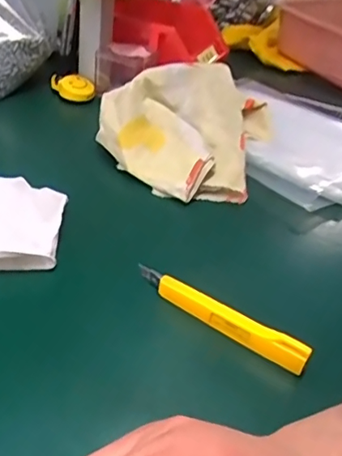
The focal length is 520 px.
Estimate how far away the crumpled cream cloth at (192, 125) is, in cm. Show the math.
Opposite edges: (96, 132), (268, 132)
True size ≈ 17.2 cm
Size in the image = 268 − 96 = 172 px
Depth = focal length × true size / size in the image = 520 × 17.2 / 172 = 52.0 cm
